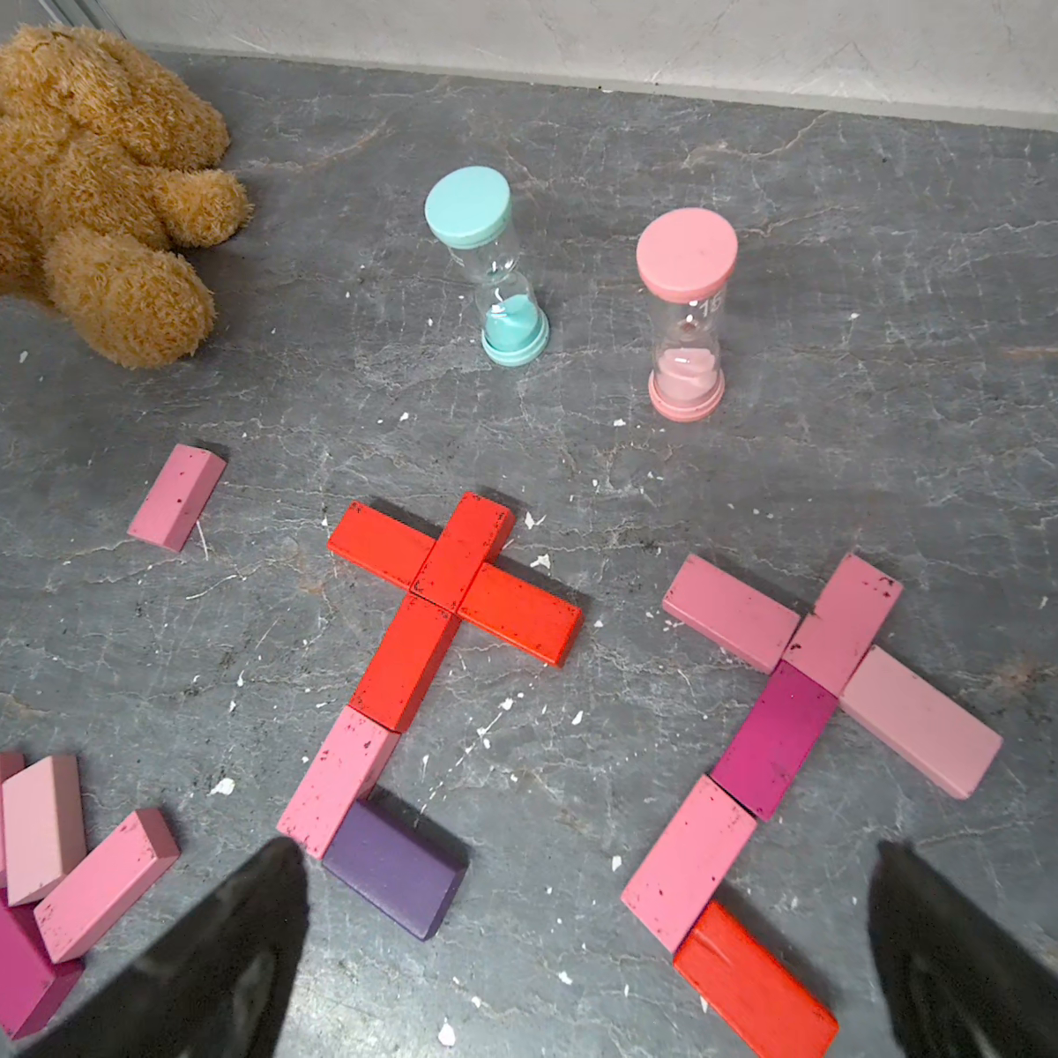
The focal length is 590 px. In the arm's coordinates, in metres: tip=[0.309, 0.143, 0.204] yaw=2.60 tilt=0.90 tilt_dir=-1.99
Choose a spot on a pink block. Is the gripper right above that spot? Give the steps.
Pink block: at (693, 853)
Going straight down, the gripper lands at: (655, 839)
Offset right in the picture ≈ 0.016 m
Offset up in the picture ≈ -0.005 m
Picture right, in the arm's axes = (cos(yaw), sin(yaw)) = (cos(2.60), sin(2.60)) = (-0.857, 0.516)
Picture up, in the arm's axes = (-sin(yaw), cos(yaw)) = (-0.516, -0.857)
Move = offset right × picture right + offset up × picture up = 0.016 × (-0.857, 0.516) + (-0.005) × (-0.516, -0.857) = (-0.011, 0.013) m
Target = tip + move = (0.309, 0.143) + (-0.011, 0.013) = (0.298, 0.156) m
Length of the move = √((-0.011)² + 0.013²) = 0.017 m
Lined up (within 0.02 m)? 0.017 < 0.02, so yes
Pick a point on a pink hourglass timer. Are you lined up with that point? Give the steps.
Pink hourglass timer: at (688, 244)
Going straight down, the gripper lands at: (655, 839)
Offset right in the picture ≈ 0.026 m
Offset up in the picture ≈ 0.221 m
Picture right, in the arm's axes = (cos(yaw), sin(yaw)) = (cos(2.60), sin(2.60)) = (-0.857, 0.516)
Picture up, in the arm's axes = (-sin(yaw), cos(yaw)) = (-0.516, -0.857)
Move = offset right × picture right + offset up × picture up = 0.026 × (-0.857, 0.516) + 0.221 × (-0.516, -0.857) = (-0.136, -0.176) m
Target = tip + move = (0.309, 0.143) + (-0.136, -0.176) = (0.173, -0.033) m
Length of the move = √((-0.136)² + (-0.176)²) = 0.222 m
Lined up (within 0.02 m)? 0.222 ≥ 0.02, so no
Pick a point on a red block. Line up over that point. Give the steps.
Red block: at (476, 534)
Going straight down, the gripper lands at: (655, 839)
Offset right in the picture ≈ -0.092 m
Offset up in the picture ≈ 0.136 m
Picture right, in the arm's axes = (cos(yaw), sin(yaw)) = (cos(2.60), sin(2.60)) = (-0.857, 0.516)
Picture up, in the arm's axes = (-sin(yaw), cos(yaw)) = (-0.516, -0.857)
Move = offset right × picture right + offset up × picture up = -0.092 × (-0.857, 0.516) + 0.136 × (-0.516, -0.857) = (0.009, -0.164) m
Target = tip + move = (0.309, 0.143) + (0.009, -0.164) = (0.318, -0.021) m
Length of the move = √(0.009² + (-0.164)²) = 0.164 m
Lined up already (within 0.02 m)? 0.164 ≥ 0.02, so no
